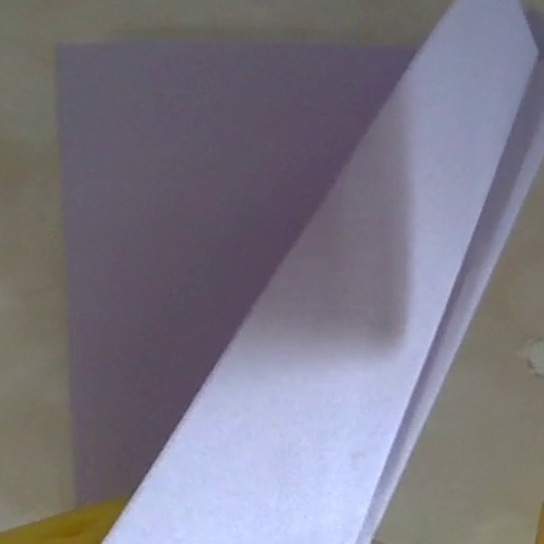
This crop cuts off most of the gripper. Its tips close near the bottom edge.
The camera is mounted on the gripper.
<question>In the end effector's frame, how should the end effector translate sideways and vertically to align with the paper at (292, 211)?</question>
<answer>Left by 0.9 centimetres, up by 3.8 centimetres.</answer>
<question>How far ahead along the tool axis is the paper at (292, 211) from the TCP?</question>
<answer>3.2 centimetres.</answer>
